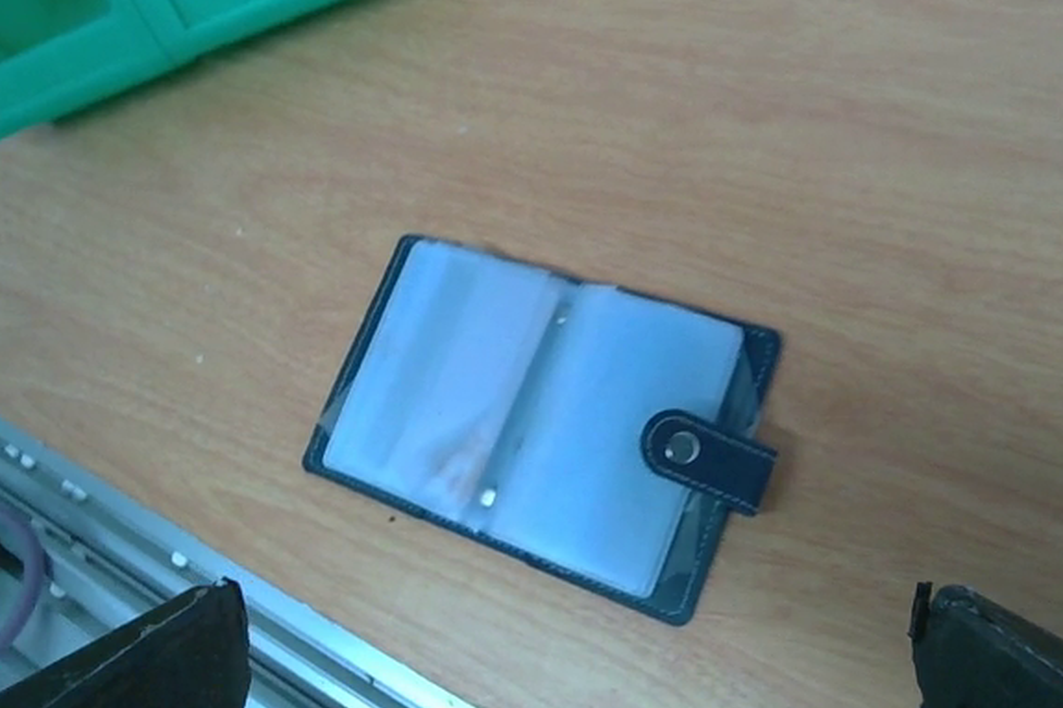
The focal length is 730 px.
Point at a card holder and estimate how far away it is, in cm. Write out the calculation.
Pixel: (542, 429)
Opposite edges: (502, 550), (613, 288)
Span in pixels = sqrt((613 - 502)**2 + (550 - 288)**2) = 285 px
True span ~ 10.0 cm
Depth = focal length * true span / span in pixels = 730 * 10.0 / 285 = 25.6 cm
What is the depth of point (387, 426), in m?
0.270
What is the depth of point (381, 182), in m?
0.315
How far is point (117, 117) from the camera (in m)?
0.376
